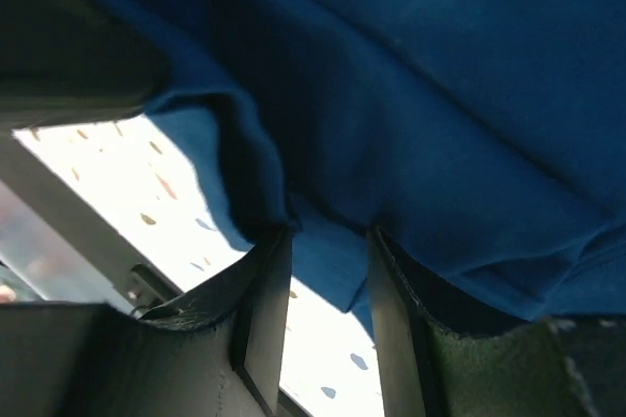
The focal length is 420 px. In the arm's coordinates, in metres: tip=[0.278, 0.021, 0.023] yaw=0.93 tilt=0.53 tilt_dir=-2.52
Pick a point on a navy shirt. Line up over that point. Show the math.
Navy shirt: pixel (461, 82)
Going straight down, the gripper lands at: (339, 219)
Offset right in the image ≈ 0.031 m
Offset up in the image ≈ 0.062 m
Image right, in the arm's axes = (cos(yaw), sin(yaw)) = (cos(0.93), sin(0.93)) = (0.598, 0.802)
Image up, in the arm's axes = (-sin(yaw), cos(yaw)) = (-0.802, 0.598)
Move = offset right · image right + offset up · image up = 0.031 · (0.598, 0.802) + 0.062 · (-0.802, 0.598) = (-0.031, 0.062) m
New position = tip + move = (0.278, 0.021) + (-0.031, 0.062) = (0.247, 0.083) m
Distance to move = √((-0.031)² + 0.062²) = 0.069 m
Lined up before the move (within 0.02 m)? 0.069 ≥ 0.02, so no
